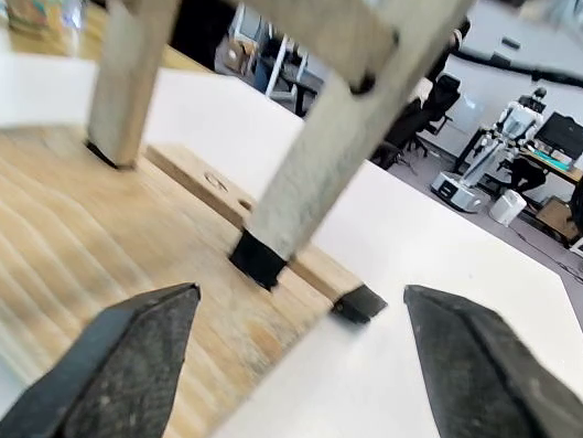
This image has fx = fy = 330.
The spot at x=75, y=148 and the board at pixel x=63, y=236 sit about 9.5 centimetres from each other.
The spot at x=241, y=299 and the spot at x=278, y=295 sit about 2.7 centimetres from each other.
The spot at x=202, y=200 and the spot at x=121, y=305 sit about 19.0 centimetres from each other.
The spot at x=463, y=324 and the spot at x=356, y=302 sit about 17.6 centimetres from each other.
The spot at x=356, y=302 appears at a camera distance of 23.7 centimetres.
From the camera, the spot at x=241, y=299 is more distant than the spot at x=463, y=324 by 12.1 centimetres.
